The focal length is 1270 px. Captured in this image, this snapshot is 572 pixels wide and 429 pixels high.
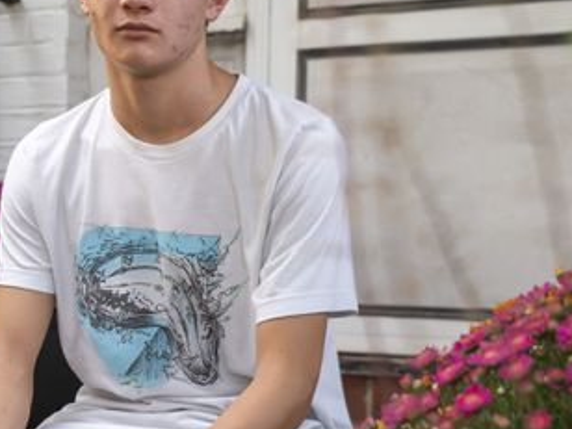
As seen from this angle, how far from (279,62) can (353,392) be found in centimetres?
89

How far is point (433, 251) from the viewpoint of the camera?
3188 mm

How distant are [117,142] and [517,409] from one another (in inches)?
35.5

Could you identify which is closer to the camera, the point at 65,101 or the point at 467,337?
the point at 467,337

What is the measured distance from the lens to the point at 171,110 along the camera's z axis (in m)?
1.91

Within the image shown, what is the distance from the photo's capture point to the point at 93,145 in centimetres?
198

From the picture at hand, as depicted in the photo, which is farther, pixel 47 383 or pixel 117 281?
pixel 47 383

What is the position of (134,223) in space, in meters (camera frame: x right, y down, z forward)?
(-0.23, 0.01, 1.92)

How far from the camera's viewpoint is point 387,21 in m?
3.23

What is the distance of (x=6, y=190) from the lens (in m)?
2.01

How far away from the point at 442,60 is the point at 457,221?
0.39 m

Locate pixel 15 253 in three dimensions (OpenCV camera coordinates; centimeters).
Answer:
(-42, 6, 196)

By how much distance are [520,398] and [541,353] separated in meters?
0.09

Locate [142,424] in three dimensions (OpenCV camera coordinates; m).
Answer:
(-0.21, 0.31, 1.88)

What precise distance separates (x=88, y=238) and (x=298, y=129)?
36 centimetres

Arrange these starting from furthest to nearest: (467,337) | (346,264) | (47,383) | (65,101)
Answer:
(65,101) > (47,383) > (346,264) > (467,337)

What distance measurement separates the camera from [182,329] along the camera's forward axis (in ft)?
6.24

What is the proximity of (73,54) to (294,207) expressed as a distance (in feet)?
6.29

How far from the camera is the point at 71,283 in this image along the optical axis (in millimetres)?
1966

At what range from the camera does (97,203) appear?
76.8 inches

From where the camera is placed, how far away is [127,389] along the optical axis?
1917 millimetres

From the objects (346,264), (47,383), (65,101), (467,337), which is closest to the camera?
(467,337)

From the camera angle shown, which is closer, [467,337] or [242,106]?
[467,337]
